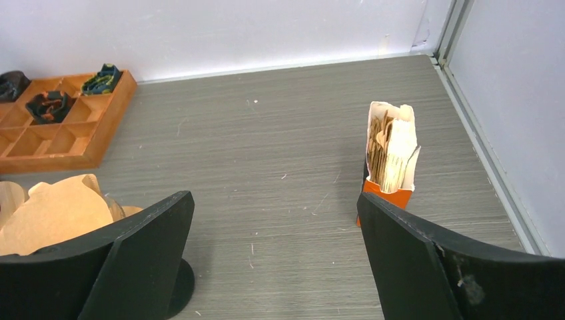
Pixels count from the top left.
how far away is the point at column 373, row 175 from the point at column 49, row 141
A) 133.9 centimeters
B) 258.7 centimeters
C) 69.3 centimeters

C

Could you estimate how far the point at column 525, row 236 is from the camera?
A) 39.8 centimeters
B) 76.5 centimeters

A

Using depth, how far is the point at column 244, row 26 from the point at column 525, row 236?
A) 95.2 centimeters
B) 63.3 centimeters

B

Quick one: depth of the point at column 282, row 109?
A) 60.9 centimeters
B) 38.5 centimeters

A

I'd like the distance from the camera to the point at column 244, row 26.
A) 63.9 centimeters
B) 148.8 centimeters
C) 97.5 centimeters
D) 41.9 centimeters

A

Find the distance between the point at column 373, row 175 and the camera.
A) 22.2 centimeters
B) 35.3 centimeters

B

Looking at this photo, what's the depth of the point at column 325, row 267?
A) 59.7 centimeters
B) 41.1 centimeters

B

